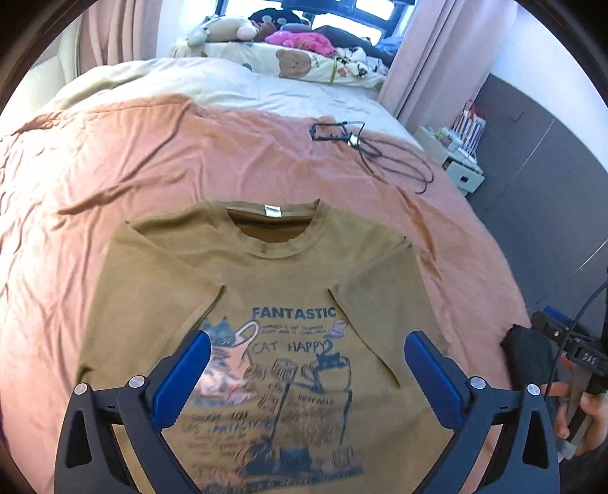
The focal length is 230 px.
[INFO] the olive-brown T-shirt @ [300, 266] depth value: 13 inches
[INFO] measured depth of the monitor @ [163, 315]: monitor not found
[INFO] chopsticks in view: false
